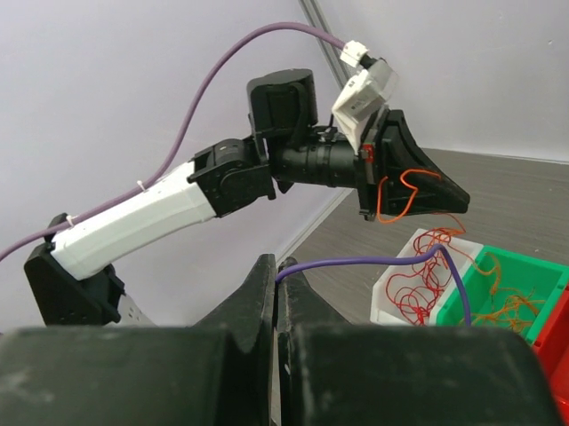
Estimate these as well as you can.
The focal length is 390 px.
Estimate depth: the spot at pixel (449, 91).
828 mm
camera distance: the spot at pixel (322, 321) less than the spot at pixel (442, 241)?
yes
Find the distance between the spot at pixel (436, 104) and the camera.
874 mm
